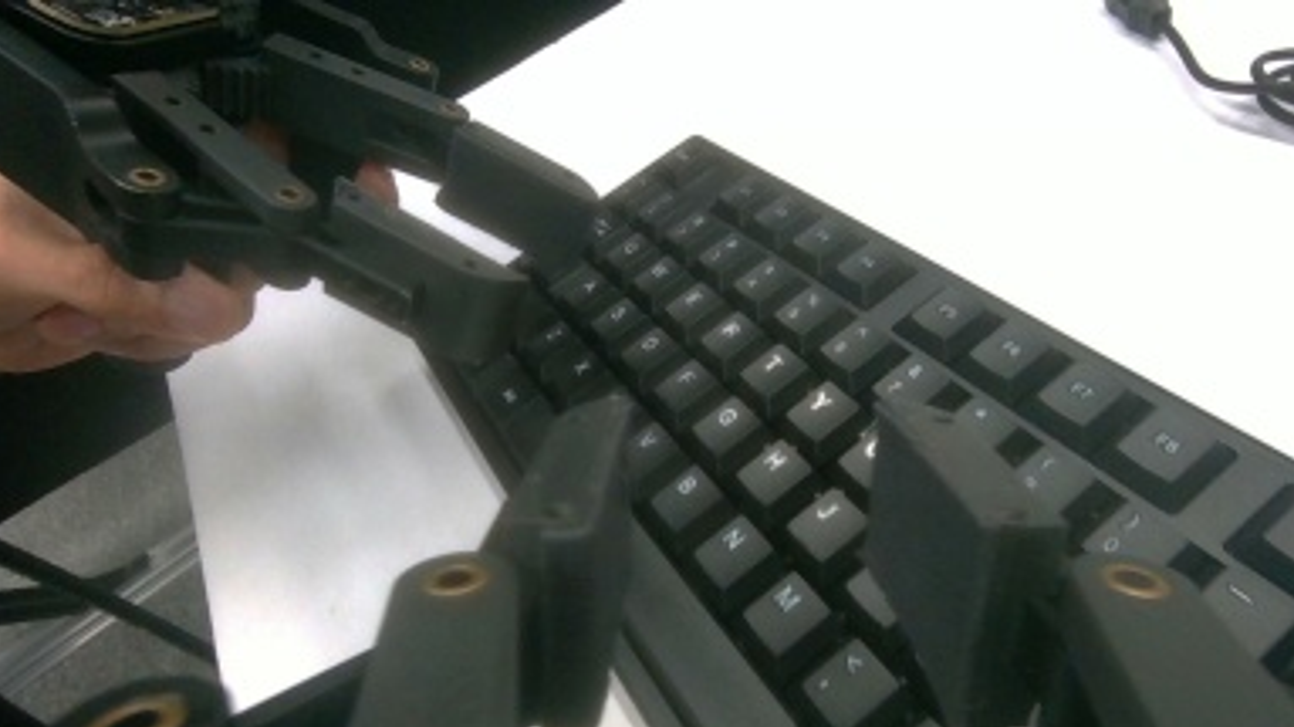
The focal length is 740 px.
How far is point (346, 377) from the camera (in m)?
0.274
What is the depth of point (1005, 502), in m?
0.074
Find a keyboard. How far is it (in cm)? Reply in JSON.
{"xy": [744, 312], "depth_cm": 21.0}
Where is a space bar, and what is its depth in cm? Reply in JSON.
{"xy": [734, 718], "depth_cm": 14.0}
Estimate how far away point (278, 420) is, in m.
0.268
